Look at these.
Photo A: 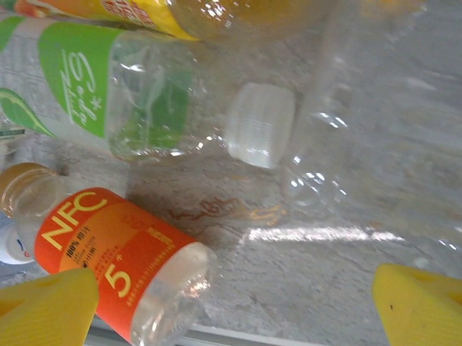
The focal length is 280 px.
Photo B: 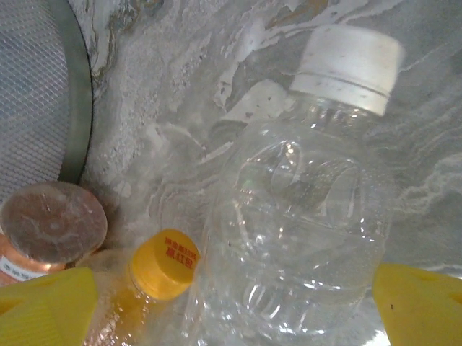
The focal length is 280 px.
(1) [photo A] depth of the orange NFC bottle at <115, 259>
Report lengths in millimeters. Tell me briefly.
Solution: About 131 mm from the camera.
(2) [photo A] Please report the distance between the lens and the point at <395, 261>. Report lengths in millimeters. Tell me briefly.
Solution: It's 133 mm away.
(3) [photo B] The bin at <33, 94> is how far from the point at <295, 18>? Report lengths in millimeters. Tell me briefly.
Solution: Approximately 147 mm.
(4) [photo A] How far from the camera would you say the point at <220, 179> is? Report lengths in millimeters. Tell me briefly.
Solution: 162 mm from the camera.
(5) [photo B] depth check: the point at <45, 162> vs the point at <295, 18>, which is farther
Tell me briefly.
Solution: The point at <45, 162>, it's more distant.
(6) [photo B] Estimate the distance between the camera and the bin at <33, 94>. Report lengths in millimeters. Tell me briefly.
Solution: Maybe 158 mm.
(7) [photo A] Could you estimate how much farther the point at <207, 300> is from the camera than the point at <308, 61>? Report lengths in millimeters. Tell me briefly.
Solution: I'd say 56 mm.
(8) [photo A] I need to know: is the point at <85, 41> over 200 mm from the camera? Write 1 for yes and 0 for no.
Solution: 0
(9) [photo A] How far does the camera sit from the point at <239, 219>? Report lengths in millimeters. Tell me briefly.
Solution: It's about 163 mm away.
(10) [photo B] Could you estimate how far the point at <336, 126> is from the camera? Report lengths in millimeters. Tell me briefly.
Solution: Approximately 125 mm.
